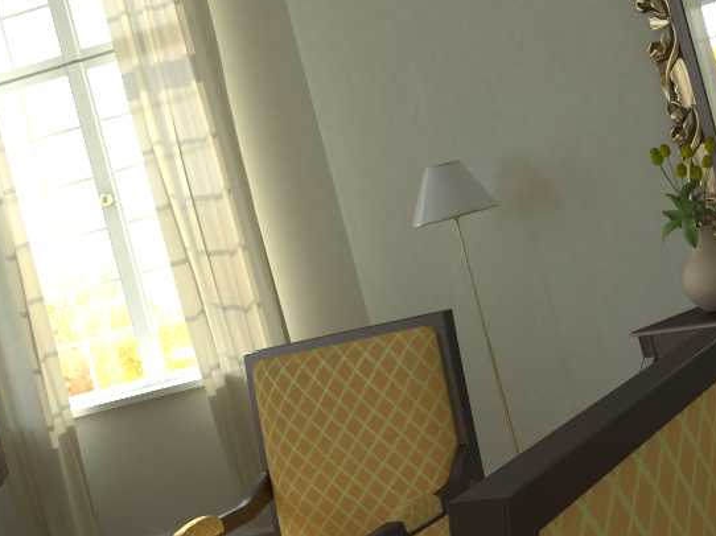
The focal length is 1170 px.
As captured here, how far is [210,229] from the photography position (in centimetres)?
588

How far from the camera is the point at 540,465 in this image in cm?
88

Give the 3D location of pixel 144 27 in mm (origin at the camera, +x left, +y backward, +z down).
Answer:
(1079, -5872, -1219)

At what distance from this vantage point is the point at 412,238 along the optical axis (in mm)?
5637

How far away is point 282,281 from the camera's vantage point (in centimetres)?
603

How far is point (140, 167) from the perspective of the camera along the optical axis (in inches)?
252

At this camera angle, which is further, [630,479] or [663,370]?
[663,370]

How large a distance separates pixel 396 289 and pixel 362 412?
2.85 meters

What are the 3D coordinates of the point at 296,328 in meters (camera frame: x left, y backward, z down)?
(0.32, -6.03, 0.31)

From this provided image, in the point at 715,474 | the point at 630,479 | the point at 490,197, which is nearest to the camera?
the point at 630,479

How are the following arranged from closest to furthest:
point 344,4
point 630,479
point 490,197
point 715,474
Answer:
1. point 630,479
2. point 715,474
3. point 490,197
4. point 344,4

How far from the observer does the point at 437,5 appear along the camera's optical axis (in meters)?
5.21

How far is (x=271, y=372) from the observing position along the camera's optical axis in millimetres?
3145

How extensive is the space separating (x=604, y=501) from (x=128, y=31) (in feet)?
17.5

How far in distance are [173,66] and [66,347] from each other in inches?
68.2

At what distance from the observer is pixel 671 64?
14.3 ft

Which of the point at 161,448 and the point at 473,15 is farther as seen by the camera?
the point at 161,448

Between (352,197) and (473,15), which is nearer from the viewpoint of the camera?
(473,15)

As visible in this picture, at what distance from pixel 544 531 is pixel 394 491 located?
2067 millimetres

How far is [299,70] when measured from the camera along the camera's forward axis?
599cm

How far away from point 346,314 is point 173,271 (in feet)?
2.99

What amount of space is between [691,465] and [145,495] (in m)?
5.24

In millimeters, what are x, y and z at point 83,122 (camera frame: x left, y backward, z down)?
(1511, -6388, -805)
